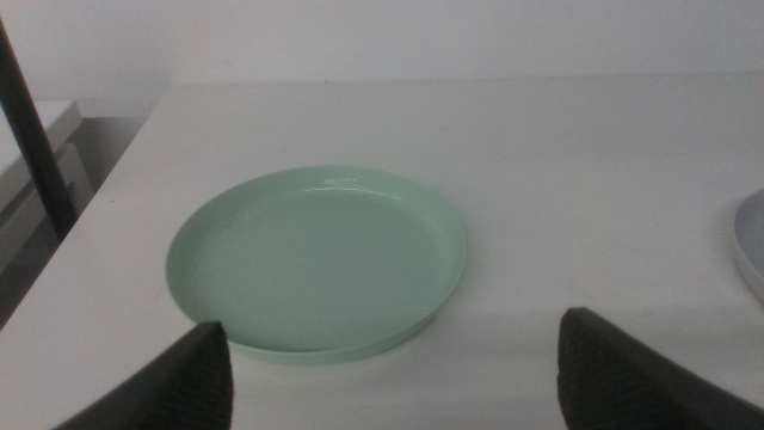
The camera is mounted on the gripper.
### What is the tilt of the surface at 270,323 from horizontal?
0°

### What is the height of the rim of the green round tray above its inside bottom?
0.015 m

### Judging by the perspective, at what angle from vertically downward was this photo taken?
56°

